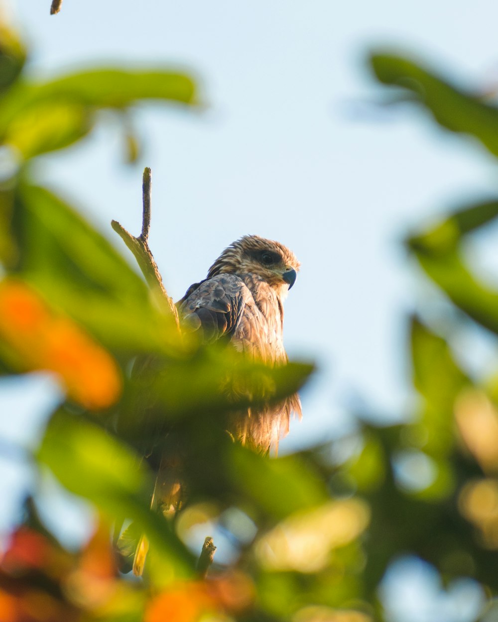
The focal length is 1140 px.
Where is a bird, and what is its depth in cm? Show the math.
Location: (243, 330)
Edges: (141, 573), (270, 240)
Span in pixels = √((270 − 141)² + (573 − 240)²) = 357 px
Actual span ≈ 59.7 cm
Distance = focal length × actual span / span in pixels = 1140 × 59.7 / 357 = 190.6 cm
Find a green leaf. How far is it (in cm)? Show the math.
Location: (209, 385)
Edges: (127, 398), (312, 370)
Span in pixels = √((312 − 127)² + (398 − 370)²) = 187 px
Actual span ≈ 13.2 cm
Distance = focal length × actual span / span in pixels = 1140 × 13.2 / 187 = 80.5 cm
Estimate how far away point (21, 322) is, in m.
0.786
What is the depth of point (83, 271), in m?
0.802
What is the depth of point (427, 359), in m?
0.798
